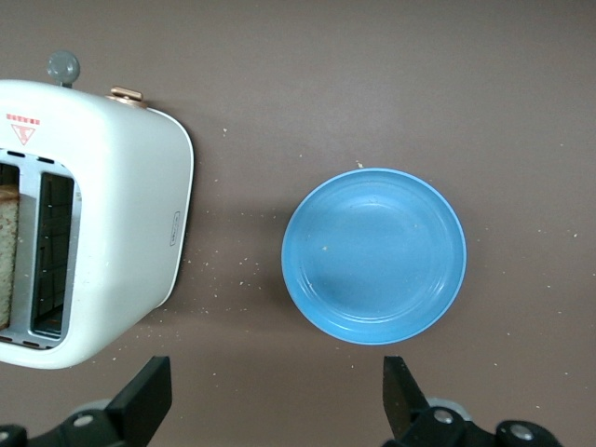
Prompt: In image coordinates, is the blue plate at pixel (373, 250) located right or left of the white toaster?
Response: Right.

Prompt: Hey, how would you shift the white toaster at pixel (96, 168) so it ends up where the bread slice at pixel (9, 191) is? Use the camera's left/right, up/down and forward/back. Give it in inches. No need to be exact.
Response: 3 inches left / 1 inch down / 0 inches forward.

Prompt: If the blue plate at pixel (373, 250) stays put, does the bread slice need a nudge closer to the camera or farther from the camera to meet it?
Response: Farther.

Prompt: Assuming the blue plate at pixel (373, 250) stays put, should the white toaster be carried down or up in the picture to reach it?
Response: Down.

